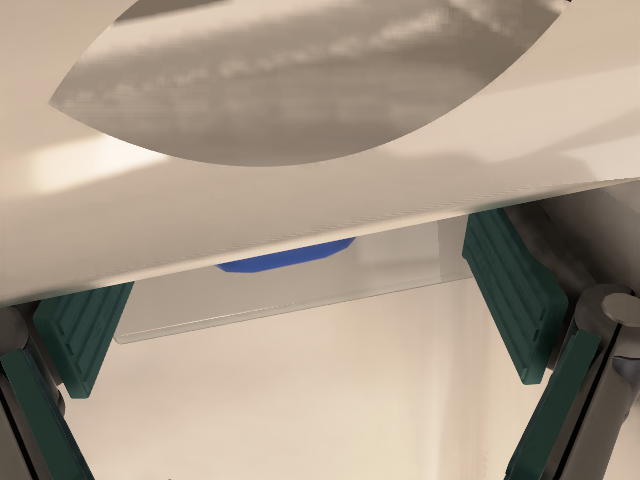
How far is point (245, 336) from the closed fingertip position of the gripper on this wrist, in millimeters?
78

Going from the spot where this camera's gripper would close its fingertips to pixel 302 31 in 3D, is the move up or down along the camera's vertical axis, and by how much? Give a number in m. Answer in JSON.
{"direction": "up", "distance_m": 0.021}

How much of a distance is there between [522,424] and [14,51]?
197 millimetres

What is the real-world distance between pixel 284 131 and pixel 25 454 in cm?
6.4

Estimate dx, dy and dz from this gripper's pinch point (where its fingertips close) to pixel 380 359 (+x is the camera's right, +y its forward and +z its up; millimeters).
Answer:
(28, 80, -49)

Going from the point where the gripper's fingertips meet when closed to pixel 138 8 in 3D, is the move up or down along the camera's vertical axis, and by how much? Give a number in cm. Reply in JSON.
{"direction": "up", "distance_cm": 3.6}

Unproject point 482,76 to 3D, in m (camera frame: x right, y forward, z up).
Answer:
(0.013, 0.043, 0.013)

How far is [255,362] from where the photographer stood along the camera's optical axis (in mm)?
211

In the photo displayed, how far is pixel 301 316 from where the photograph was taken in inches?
7.73

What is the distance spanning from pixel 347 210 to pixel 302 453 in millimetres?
256

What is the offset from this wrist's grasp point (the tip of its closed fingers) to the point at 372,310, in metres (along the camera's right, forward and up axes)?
(0.023, 0.061, -0.028)

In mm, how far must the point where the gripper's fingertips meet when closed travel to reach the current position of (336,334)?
79

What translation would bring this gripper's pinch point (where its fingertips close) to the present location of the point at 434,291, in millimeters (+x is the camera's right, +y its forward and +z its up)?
(45, 58, -21)

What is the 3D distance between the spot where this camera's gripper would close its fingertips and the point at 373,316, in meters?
0.074

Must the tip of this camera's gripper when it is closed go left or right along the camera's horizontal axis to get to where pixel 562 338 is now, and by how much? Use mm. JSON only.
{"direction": "right", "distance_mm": 52}

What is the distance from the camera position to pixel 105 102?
0.055m

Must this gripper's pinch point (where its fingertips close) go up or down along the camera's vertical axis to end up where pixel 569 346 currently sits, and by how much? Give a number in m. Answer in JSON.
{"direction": "down", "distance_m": 0.020}

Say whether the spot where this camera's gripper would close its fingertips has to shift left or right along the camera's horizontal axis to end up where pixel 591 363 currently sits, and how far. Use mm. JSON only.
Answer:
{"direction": "right", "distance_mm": 51}

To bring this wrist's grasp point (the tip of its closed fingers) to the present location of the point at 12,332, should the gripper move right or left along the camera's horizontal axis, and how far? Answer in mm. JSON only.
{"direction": "left", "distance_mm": 48}

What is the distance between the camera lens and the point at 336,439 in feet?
0.826
